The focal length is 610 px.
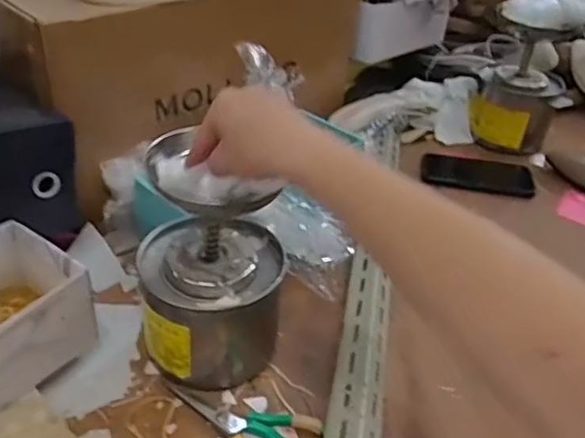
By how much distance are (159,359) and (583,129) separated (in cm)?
84.3

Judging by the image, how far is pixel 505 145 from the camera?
99.4 centimetres

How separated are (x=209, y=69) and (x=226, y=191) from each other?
0.527 m

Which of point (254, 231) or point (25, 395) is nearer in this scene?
point (25, 395)

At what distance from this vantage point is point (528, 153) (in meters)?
1.009

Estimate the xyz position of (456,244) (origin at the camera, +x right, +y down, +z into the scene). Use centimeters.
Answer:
(8.9, 1.3, 33.4)

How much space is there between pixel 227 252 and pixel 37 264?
0.201 meters

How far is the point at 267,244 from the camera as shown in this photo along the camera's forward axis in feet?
2.033

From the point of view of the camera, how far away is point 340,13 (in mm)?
915

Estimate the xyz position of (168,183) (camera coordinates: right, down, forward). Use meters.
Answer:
(-0.107, -0.031, 0.518)

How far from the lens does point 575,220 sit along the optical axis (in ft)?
2.834

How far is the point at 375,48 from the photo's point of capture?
995 millimetres

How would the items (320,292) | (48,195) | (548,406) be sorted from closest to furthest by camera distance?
(548,406) → (48,195) → (320,292)

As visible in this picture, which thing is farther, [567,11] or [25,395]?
[567,11]

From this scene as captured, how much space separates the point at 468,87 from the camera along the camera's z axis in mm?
1023

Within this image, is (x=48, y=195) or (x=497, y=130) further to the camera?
(x=497, y=130)

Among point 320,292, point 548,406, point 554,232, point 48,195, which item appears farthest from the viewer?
point 554,232

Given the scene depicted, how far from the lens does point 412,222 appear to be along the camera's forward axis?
351 millimetres

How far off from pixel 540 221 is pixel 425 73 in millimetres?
388

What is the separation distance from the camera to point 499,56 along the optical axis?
4.052 feet

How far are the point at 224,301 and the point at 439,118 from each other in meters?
0.632

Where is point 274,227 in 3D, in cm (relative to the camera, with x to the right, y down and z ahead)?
(-2.1, 0.9, 71.3)

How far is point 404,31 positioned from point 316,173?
0.714 meters
